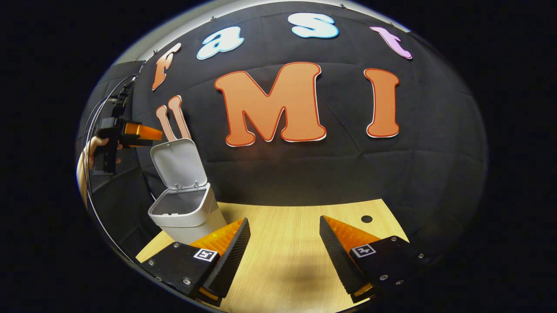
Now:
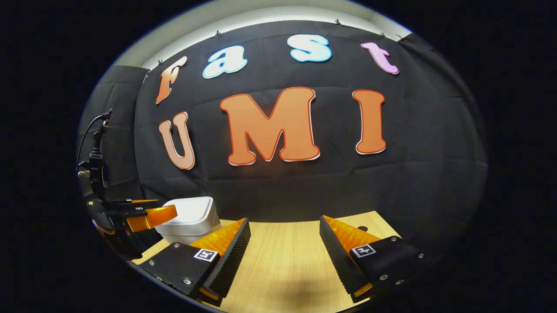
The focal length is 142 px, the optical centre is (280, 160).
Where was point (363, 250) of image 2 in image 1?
on the gripper
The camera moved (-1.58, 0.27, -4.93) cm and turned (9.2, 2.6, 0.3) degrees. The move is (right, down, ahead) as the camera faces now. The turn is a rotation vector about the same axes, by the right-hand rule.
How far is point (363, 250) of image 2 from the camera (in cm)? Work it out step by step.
In image 1: it moves with the camera, so can't triangulate
Depth ≈ 5.8 cm
